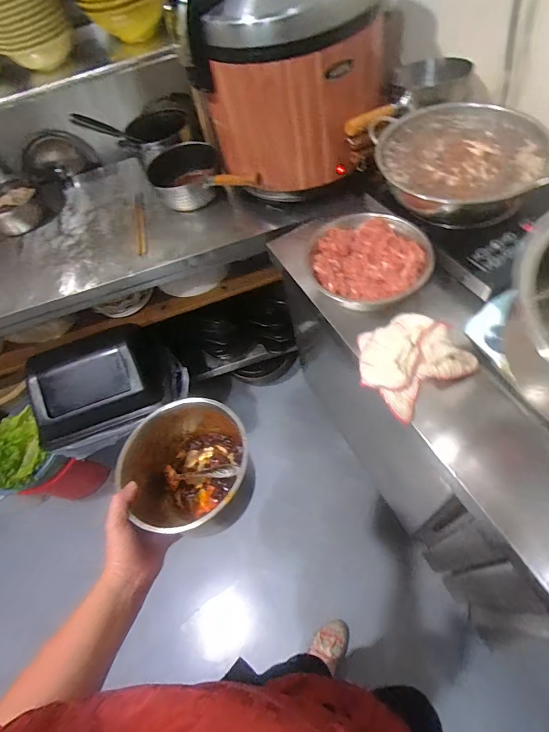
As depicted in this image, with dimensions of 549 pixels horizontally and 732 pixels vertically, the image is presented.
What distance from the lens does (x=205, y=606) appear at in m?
1.259

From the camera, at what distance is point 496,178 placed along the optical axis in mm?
675

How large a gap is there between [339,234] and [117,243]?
1.986 feet

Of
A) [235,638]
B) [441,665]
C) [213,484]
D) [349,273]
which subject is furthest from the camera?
[235,638]

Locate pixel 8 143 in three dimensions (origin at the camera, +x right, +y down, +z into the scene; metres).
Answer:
(-0.685, -0.574, 1.014)

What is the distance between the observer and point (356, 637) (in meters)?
1.171

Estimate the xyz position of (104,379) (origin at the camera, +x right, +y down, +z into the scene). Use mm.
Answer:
(-465, 36, 1092)

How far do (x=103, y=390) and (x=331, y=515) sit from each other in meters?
0.829

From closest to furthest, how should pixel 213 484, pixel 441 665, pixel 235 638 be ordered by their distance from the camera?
pixel 213 484, pixel 441 665, pixel 235 638

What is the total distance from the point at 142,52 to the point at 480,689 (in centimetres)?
174.7

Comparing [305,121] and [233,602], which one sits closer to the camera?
[305,121]

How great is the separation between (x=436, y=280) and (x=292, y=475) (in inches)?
36.30

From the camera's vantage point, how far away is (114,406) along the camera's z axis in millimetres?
1108

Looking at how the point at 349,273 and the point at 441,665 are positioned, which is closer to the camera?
the point at 349,273

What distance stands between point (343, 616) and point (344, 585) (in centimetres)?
8.1

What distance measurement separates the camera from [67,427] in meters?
1.130

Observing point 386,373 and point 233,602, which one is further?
point 233,602

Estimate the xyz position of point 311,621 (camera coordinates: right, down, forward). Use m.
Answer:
(0.116, 0.790, 1.237)

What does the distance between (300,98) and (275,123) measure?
0.067 meters

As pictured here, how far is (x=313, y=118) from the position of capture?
0.758 metres

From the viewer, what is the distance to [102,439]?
3.863ft

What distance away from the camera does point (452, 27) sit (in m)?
0.948

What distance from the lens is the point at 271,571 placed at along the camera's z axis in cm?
131.2
